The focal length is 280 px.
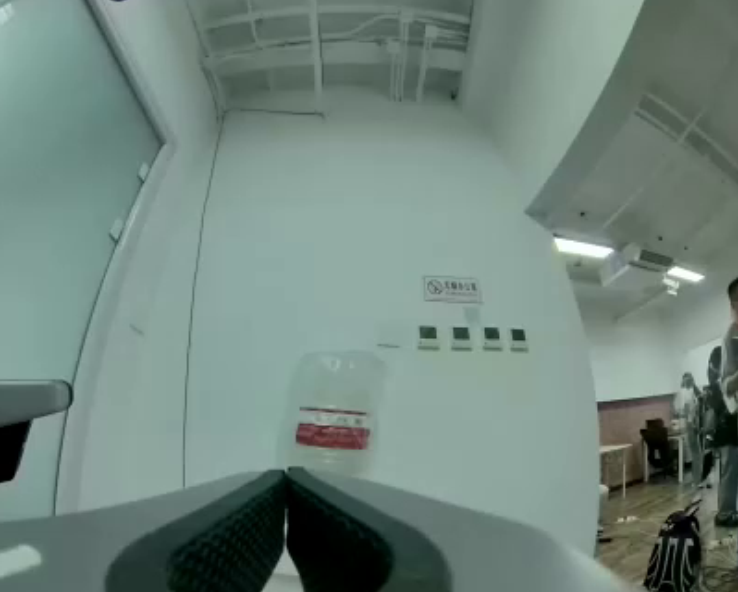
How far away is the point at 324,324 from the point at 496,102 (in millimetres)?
1911

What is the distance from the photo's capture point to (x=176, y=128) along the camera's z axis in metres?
1.156

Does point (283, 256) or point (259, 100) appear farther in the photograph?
point (259, 100)

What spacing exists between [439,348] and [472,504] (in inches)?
23.27

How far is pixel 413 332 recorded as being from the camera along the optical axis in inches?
44.25

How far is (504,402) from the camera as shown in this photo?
3.472 ft

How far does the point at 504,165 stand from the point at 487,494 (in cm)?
177.1

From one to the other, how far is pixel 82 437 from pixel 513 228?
2.078 meters

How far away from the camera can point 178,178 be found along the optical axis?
3.929ft

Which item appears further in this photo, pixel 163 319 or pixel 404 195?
pixel 404 195

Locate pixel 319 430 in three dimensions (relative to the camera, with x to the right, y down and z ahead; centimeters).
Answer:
(-11.7, 34.8, 66.9)

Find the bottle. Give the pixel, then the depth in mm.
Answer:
(337, 404), 708 mm

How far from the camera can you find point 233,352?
0.957 meters

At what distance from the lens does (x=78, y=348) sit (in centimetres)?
58.6

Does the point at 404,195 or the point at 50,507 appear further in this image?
the point at 404,195

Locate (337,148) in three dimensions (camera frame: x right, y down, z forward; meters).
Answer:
(-0.149, -0.865, 1.577)

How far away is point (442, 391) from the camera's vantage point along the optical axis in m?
1.041

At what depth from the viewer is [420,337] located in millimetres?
1118
